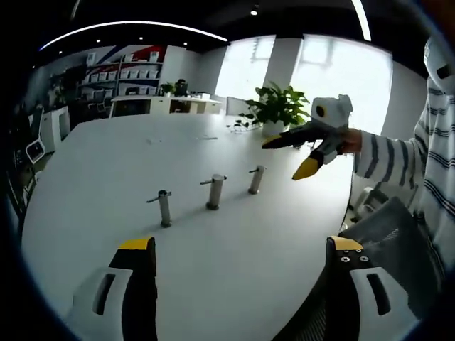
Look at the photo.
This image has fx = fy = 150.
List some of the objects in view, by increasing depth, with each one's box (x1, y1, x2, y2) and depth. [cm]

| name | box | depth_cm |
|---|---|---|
| green potted plant | [235, 82, 310, 137] | 80.5 |
| office chair | [226, 97, 250, 116] | 167.6 |
| white desk | [109, 95, 222, 117] | 230.7 |
| white cabinet | [150, 97, 171, 114] | 232.5 |
| green potted plant | [161, 82, 176, 97] | 255.0 |
| white cabinet | [203, 102, 221, 114] | 301.7 |

